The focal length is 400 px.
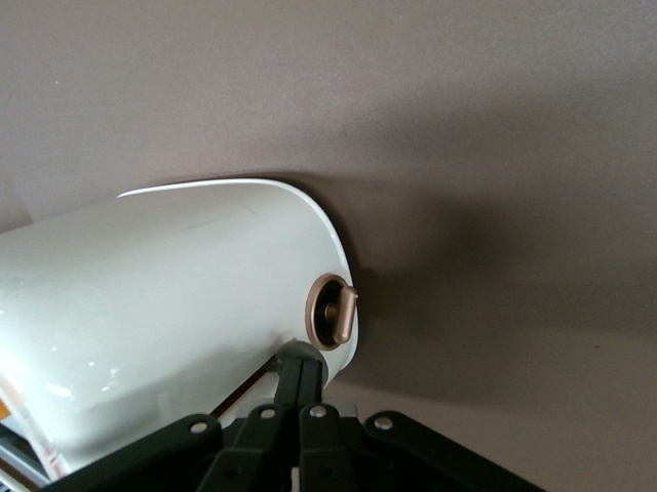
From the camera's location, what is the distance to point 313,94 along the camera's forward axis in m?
0.21

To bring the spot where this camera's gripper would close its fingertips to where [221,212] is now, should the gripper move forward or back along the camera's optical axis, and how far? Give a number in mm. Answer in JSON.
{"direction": "forward", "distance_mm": 34}

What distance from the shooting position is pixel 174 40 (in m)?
0.24

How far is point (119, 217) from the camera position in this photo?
18.3 cm

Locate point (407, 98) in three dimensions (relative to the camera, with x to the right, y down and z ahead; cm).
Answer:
(3.5, -7.0, 18.6)

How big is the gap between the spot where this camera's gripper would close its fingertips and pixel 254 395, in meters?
0.02

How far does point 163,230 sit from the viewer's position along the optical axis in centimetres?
16.8

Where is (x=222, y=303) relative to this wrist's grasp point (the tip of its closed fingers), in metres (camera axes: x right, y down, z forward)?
(-0.033, -0.031, -0.001)

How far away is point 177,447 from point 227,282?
0.240ft

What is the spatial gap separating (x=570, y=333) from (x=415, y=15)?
0.16 meters

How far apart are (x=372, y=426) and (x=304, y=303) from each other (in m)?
0.09

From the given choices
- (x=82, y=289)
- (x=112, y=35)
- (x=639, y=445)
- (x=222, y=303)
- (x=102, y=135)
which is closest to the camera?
(x=82, y=289)

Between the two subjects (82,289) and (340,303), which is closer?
(82,289)

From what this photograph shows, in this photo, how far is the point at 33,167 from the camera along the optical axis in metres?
0.40

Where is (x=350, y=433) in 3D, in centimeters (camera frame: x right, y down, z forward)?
(0.5, 4.8, 10.2)

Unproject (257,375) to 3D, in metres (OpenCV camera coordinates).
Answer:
(-0.031, 0.053, 0.162)

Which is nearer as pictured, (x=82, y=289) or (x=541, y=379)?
(x=82, y=289)

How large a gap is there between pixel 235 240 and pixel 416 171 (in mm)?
94

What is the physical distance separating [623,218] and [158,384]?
0.19 m

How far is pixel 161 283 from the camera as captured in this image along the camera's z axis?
5.65 inches

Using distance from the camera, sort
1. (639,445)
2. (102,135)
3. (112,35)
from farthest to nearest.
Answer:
(102,135) > (112,35) > (639,445)

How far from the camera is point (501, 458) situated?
0.23 metres

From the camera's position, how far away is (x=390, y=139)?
0.20 m

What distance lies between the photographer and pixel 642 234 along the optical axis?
15.8 centimetres

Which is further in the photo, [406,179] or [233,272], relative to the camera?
[406,179]

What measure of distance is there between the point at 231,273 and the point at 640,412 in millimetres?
198

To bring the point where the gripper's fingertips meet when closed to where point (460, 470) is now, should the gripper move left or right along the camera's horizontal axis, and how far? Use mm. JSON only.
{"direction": "right", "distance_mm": 38}
